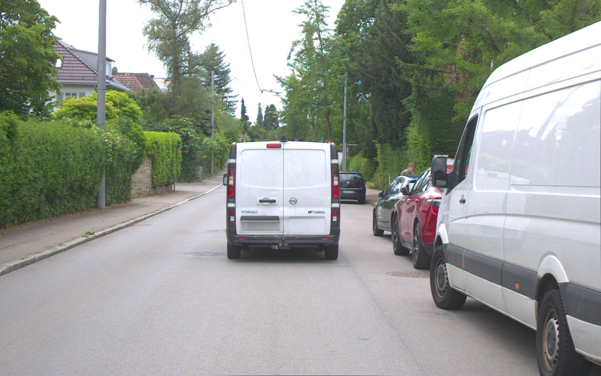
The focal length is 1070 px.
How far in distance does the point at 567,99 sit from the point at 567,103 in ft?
0.10

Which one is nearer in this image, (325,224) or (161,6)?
(325,224)

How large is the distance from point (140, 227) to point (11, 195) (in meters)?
5.61

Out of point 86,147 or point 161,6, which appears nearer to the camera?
point 86,147

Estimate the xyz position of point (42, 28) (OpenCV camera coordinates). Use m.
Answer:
(-8.71, -5.26, 36.42)

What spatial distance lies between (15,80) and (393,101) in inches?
739

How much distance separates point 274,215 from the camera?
1652 cm

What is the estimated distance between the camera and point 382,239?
23.2m

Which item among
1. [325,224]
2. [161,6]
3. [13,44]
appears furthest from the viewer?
[161,6]

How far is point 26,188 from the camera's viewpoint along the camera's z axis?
76.5ft

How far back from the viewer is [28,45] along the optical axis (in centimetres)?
3649

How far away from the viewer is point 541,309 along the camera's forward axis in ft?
26.3

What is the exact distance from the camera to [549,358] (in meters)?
7.94

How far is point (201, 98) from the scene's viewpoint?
7731 cm

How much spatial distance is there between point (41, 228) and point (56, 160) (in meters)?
2.82

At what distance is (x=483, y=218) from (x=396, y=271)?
20.1 feet

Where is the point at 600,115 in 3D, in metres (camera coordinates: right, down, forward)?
(1.98, -0.44, 7.02)

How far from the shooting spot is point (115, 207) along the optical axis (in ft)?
113

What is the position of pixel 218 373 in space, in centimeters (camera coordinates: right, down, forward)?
(-60, 140, 797)

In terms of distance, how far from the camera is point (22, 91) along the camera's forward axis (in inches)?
1515

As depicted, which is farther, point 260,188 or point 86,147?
point 86,147

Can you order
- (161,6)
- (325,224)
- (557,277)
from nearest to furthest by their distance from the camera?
(557,277) → (325,224) → (161,6)

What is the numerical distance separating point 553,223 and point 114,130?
27.4 meters
